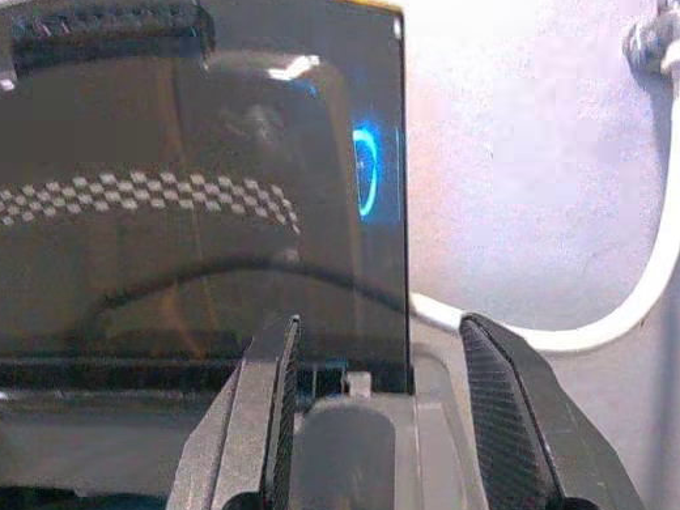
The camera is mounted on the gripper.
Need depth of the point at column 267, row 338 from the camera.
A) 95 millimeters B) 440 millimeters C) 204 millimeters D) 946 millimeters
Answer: A) 95 millimeters
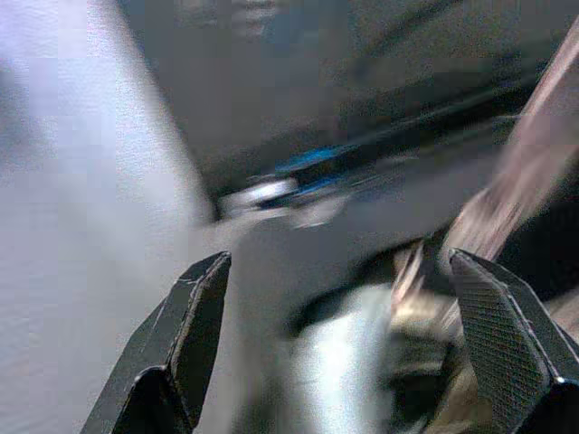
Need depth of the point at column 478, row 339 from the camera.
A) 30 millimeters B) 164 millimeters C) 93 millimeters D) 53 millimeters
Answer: C) 93 millimeters
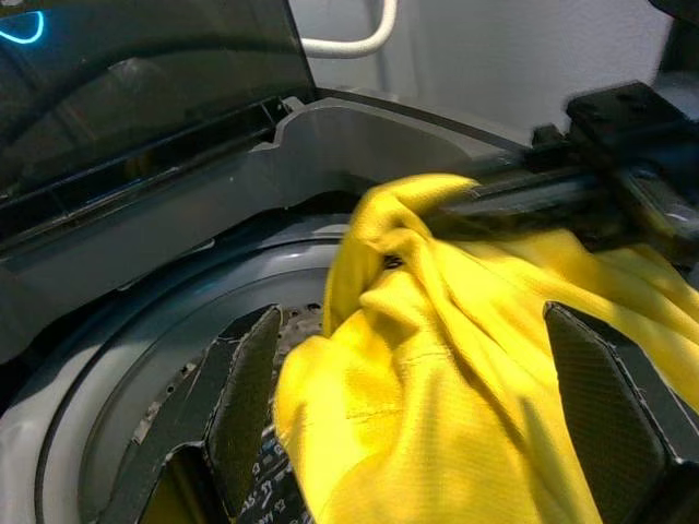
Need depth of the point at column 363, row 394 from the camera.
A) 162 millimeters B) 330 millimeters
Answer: A) 162 millimeters
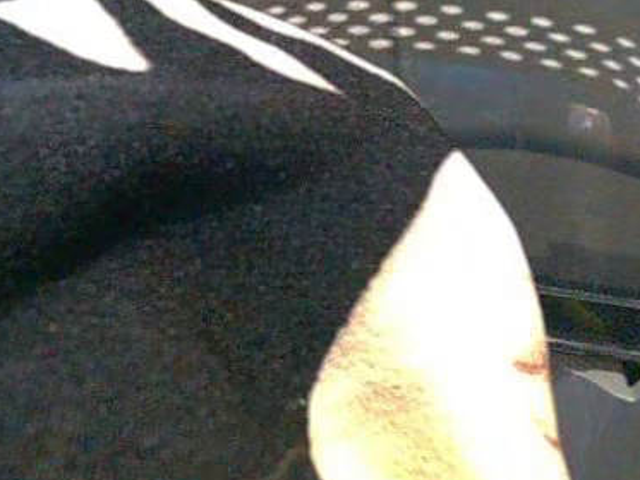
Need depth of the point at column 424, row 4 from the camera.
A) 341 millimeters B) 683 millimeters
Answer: A) 341 millimeters
